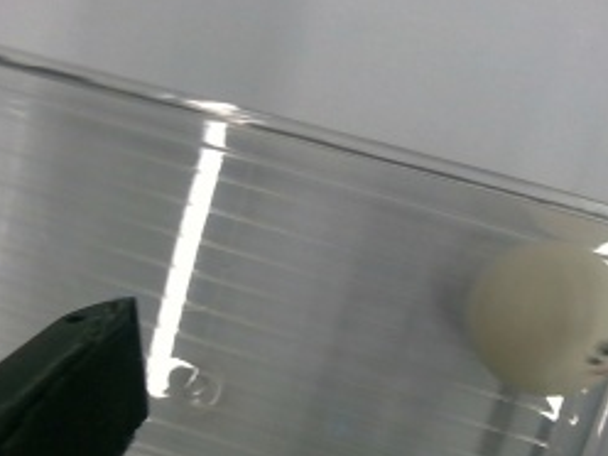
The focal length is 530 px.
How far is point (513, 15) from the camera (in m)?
0.150
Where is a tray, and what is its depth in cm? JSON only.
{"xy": [13, 175], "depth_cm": 17.0}
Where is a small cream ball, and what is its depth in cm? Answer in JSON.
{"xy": [545, 317], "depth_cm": 14.9}
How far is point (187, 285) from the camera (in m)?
0.170
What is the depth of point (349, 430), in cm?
17.3
